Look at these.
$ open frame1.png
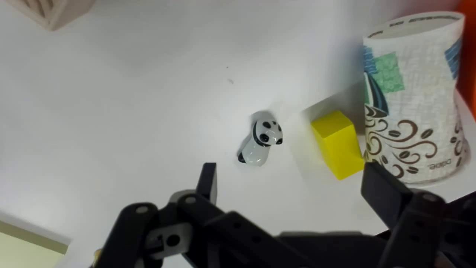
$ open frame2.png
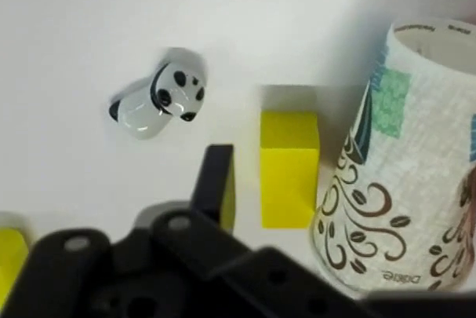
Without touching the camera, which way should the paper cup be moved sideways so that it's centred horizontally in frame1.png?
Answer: Left
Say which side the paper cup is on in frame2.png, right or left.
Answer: Right
